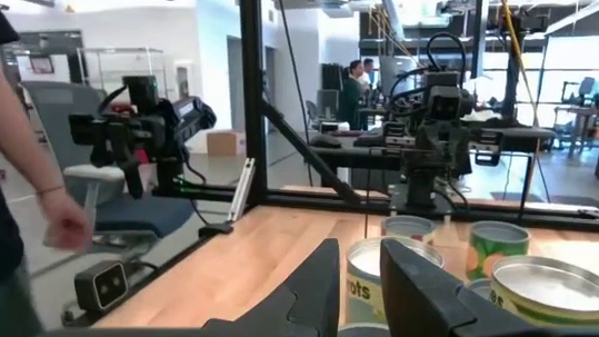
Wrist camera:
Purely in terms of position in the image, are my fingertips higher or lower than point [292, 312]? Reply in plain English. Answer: In the image, the fingertips appear higher than point [292, 312].
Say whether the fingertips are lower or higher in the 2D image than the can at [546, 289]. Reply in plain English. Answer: The fingertips are higher in the 2D image.
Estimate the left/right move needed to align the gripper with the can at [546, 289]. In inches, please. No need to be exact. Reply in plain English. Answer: To line the gripper up with the can at [546, 289], it needs to move 5 inches right.
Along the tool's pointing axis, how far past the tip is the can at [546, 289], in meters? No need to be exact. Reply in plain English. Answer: The fingertips would draw even with the can at [546, 289] after a forward move of 0.09 meters.
